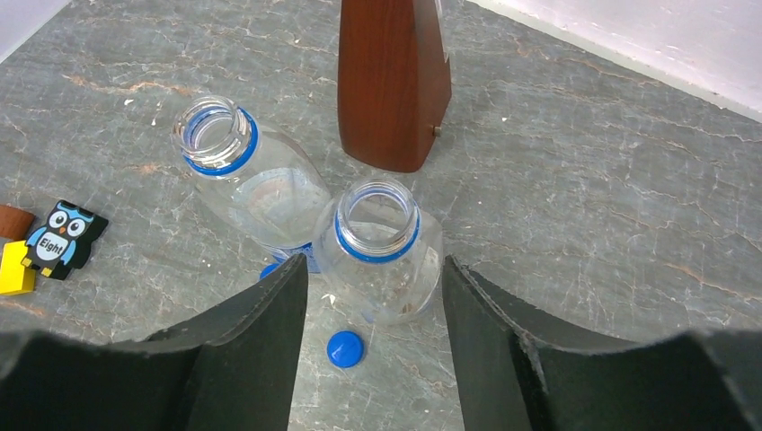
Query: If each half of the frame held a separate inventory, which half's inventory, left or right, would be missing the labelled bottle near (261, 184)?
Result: right
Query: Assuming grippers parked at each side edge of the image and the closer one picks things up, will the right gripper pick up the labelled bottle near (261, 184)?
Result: no
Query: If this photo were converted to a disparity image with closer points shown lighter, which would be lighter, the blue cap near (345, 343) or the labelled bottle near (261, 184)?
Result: the labelled bottle
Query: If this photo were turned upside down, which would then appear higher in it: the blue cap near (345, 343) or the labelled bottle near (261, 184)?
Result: the blue cap
